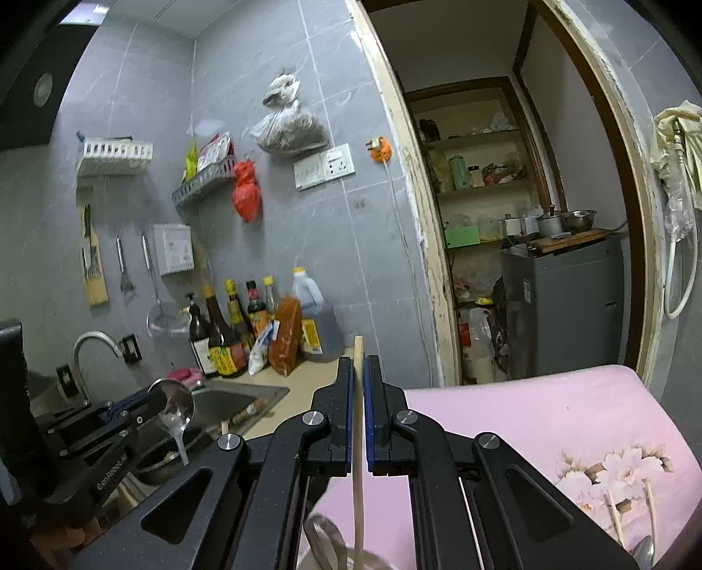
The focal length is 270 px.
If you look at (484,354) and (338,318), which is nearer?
(338,318)

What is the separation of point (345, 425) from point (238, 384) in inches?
26.16

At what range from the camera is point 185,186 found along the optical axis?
0.713m

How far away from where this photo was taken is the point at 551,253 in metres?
0.823

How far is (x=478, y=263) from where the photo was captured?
5.865ft

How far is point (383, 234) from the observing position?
658mm

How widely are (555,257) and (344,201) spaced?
31.42 inches

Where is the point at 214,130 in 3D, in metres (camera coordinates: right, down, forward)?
(-0.510, -0.612, 0.760)

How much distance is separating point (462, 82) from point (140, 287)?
2.216 m

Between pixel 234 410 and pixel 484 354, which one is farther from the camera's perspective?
pixel 484 354

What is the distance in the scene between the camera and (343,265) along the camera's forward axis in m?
0.713

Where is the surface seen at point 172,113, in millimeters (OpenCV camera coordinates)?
(-717, -724, 704)

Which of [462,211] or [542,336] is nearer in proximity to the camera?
[542,336]

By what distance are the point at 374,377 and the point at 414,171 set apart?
0.625 meters

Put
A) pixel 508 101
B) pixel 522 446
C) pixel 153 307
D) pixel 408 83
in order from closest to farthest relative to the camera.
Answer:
pixel 522 446
pixel 153 307
pixel 508 101
pixel 408 83

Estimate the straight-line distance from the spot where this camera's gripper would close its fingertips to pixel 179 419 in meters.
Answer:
0.160

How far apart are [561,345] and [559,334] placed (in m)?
0.054

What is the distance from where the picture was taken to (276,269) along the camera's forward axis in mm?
791

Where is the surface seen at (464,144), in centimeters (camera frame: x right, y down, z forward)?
(81.4, -109.9, 161.9)

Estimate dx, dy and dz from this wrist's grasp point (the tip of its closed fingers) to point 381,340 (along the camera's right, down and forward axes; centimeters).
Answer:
(7.6, 8.6, 59.6)

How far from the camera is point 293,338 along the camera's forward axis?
66.6cm

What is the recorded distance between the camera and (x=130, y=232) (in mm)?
601

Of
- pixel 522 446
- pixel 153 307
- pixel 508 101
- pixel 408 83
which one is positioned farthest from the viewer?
pixel 408 83

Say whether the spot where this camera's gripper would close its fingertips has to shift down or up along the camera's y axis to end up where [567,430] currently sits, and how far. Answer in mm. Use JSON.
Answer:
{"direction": "down", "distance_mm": 145}

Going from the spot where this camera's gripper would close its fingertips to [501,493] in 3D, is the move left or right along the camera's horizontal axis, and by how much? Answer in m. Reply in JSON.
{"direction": "right", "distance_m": 0.035}

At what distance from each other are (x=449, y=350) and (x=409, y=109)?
69.4cm

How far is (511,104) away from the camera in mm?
1293
